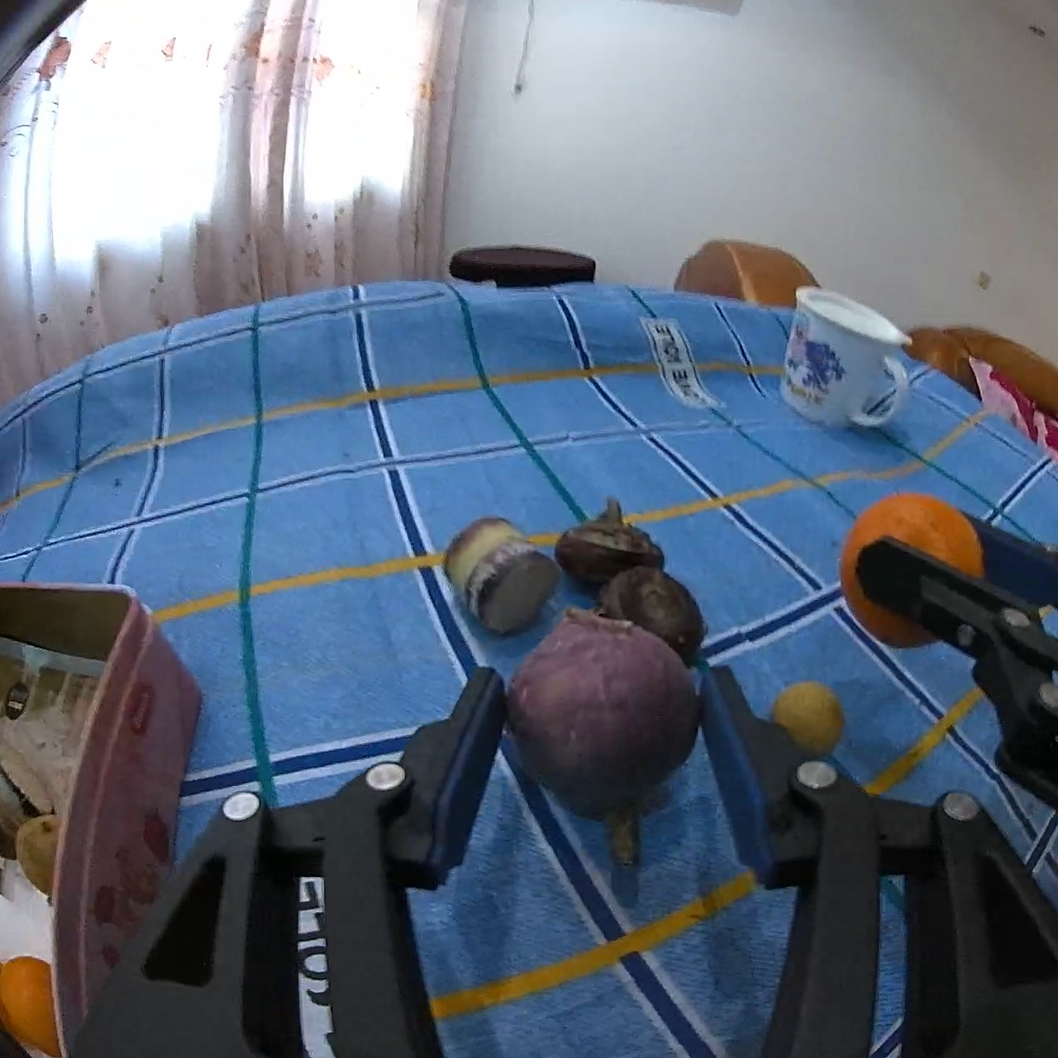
Always grabbing the leftmost remaining item in view, which of the little yellow fruit seen at x=808, y=716 or the round purple fruit seen at x=604, y=726 gets picked second? Return JSON.
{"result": "the little yellow fruit"}
If a sideways scanning beam hits the little yellow fruit seen at x=808, y=716 after the round purple fruit seen at x=604, y=726, is it travelling toward the left or right? Return JSON.
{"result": "right"}
